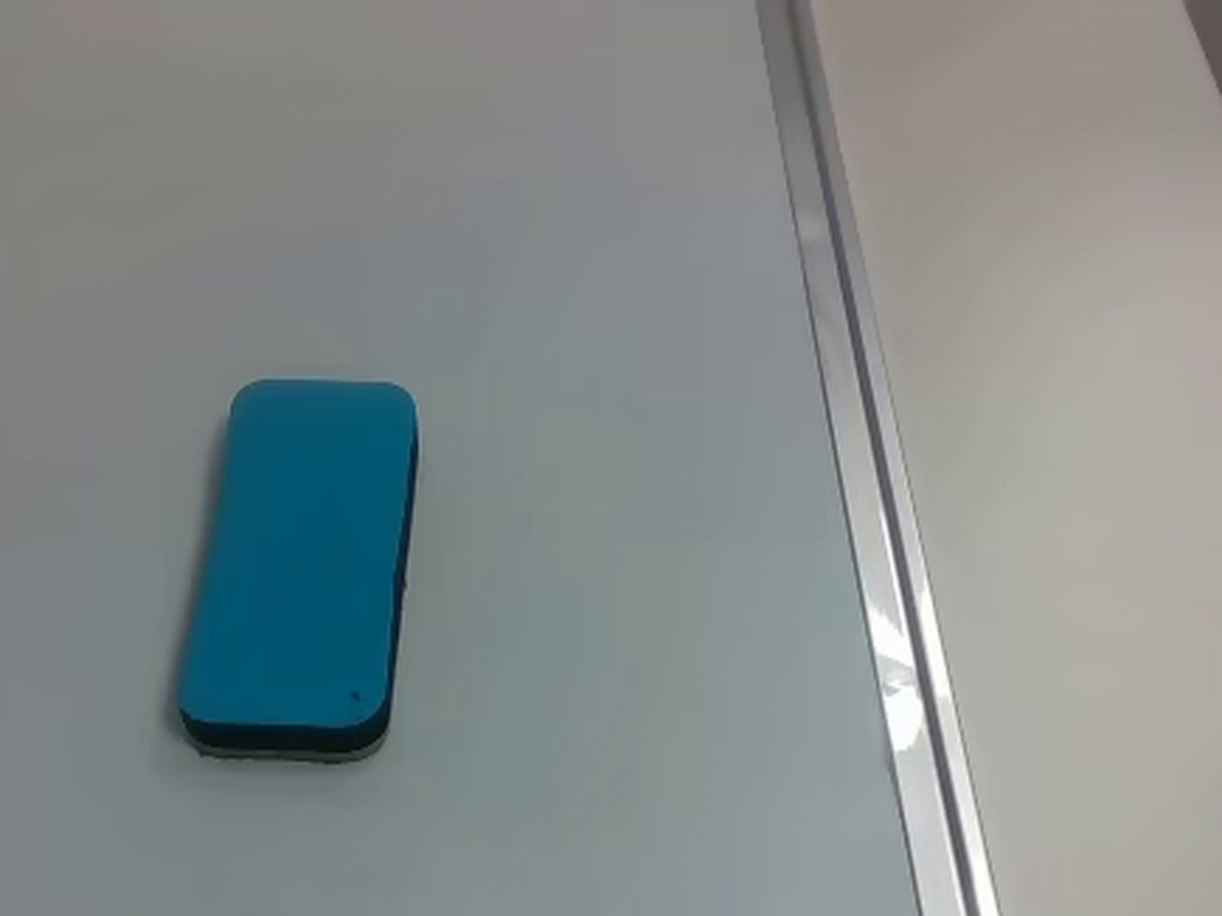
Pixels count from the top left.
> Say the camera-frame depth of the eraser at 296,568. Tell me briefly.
The eraser at 296,568 sits about 43cm away.
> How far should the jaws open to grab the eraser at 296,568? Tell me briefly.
5cm
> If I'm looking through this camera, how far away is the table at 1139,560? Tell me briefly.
Estimated at 46cm.
